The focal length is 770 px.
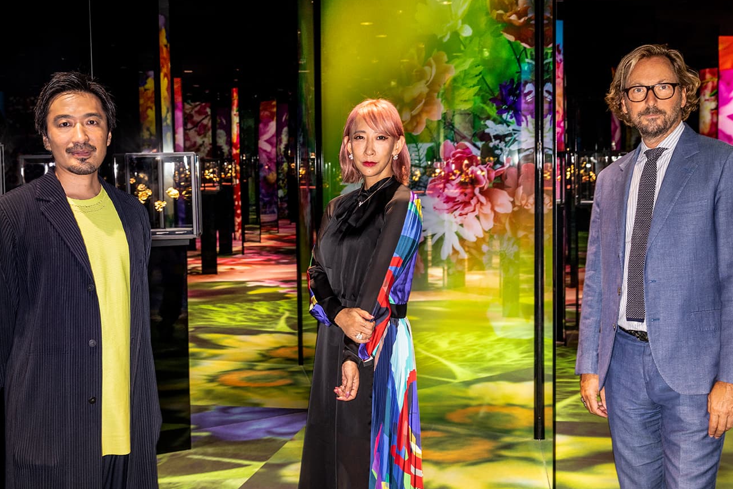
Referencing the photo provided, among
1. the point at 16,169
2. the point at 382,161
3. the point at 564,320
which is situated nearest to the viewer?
the point at 382,161

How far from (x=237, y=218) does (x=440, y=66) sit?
953 centimetres

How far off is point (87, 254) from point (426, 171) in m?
2.69

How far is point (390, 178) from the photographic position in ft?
8.17

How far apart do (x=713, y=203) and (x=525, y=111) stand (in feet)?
7.43

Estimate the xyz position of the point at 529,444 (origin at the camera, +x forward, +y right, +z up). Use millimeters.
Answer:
(4085, 865, -1060)

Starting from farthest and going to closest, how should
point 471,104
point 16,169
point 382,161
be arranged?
point 471,104
point 16,169
point 382,161

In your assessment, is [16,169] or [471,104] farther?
[471,104]

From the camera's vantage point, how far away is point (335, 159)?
491cm

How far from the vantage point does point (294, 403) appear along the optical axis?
500 centimetres

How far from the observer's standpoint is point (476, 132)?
426 cm

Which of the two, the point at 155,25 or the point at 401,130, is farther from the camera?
the point at 155,25

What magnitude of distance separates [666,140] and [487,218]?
7.17ft

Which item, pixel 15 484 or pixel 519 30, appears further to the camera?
pixel 519 30

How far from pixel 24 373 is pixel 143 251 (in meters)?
0.45

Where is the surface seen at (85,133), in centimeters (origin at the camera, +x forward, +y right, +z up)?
(194, -72, 28)

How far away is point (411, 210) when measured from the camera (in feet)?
7.85

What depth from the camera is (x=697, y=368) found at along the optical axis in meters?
1.96

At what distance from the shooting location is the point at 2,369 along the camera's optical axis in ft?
6.28

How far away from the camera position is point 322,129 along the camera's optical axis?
513 cm

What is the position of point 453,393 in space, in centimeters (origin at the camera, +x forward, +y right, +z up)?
(433, 49, -84)

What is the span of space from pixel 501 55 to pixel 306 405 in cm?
256

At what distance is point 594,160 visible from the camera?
4.92 m
